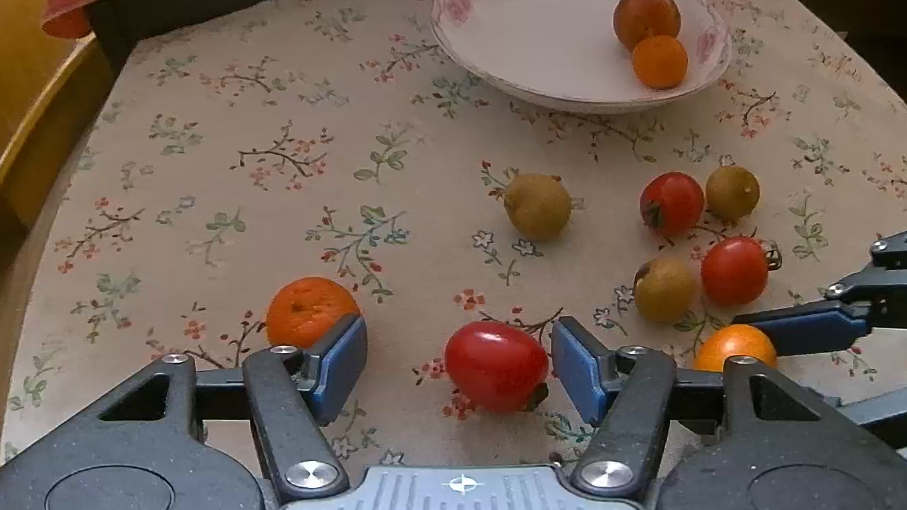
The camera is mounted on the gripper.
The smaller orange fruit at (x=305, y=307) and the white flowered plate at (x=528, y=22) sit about 24 centimetres from each other.
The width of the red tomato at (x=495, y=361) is 3 centimetres.
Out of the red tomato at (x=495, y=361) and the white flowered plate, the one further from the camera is the white flowered plate.
